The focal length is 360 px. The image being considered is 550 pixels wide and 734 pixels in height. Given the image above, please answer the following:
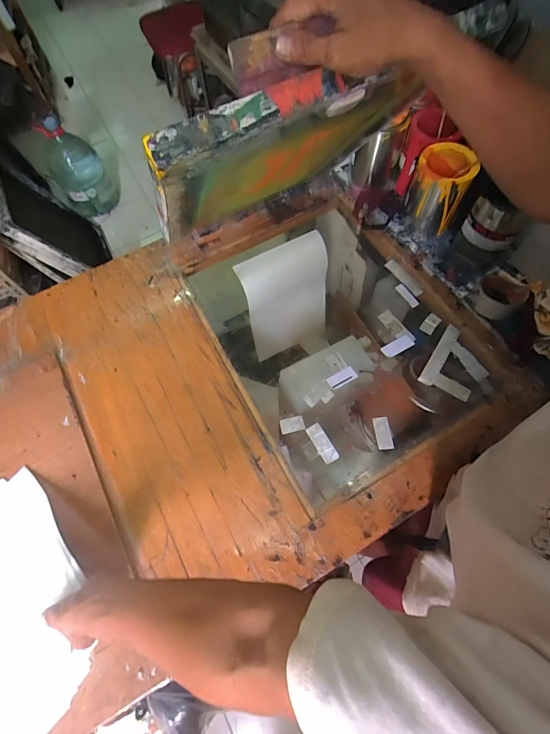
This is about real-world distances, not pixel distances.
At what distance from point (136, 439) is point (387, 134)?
0.767 metres

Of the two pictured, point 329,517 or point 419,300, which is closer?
point 329,517

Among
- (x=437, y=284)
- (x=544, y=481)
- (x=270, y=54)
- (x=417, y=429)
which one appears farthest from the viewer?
(x=417, y=429)

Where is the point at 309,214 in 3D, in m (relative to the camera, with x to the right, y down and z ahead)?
(0.081, -0.359, 0.842)

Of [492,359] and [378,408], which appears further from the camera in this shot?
[378,408]

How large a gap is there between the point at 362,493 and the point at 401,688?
1.382ft

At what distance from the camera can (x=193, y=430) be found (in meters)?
0.630

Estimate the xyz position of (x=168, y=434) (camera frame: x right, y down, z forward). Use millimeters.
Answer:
(-186, 118, 626)

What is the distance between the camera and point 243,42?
0.330m

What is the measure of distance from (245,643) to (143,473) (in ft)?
1.234

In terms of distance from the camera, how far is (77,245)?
69.03 inches

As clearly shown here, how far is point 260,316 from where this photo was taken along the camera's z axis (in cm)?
84.6

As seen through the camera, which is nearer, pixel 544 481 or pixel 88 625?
pixel 544 481

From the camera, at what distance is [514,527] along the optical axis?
275 millimetres

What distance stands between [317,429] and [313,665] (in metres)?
0.422

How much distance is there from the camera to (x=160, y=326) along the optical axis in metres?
0.728

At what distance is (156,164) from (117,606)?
1.472ft

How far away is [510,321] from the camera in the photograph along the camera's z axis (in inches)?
27.55

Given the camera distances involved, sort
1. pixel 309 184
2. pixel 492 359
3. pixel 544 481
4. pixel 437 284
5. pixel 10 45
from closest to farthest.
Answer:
1. pixel 544 481
2. pixel 492 359
3. pixel 437 284
4. pixel 309 184
5. pixel 10 45

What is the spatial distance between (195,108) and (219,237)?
75.13 inches

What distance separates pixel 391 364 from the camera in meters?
0.674

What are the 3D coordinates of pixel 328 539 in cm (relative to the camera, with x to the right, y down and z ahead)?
(8.2, 26.5, 55.0)

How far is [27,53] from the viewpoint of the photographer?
1.894 meters
